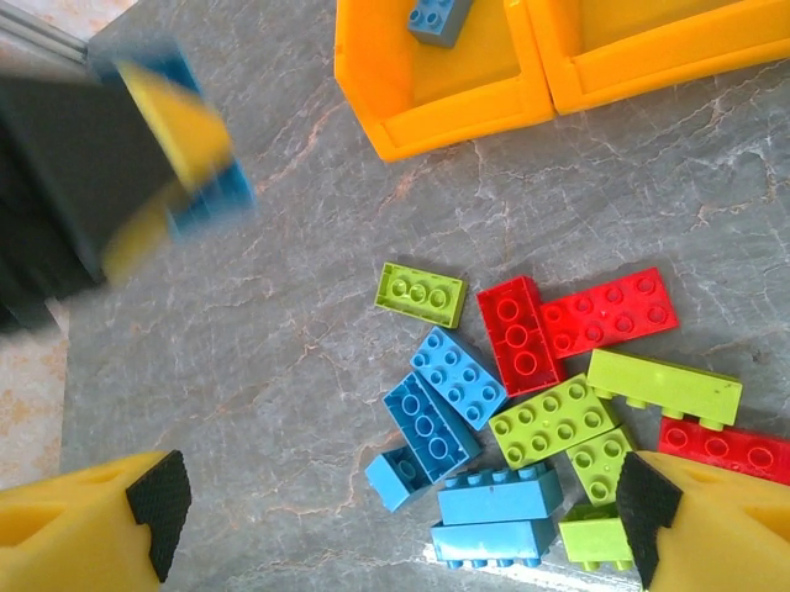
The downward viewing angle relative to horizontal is 55°.
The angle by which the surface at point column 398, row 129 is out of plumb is 44°.
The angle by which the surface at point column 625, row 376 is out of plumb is 89°.
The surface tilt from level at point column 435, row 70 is 2°.
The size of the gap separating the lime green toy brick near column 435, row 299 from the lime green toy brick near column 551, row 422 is 6.2 centimetres.
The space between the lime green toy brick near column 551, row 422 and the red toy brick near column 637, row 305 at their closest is 1.1 centimetres.
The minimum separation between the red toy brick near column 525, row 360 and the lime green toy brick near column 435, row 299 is 1.6 centimetres.
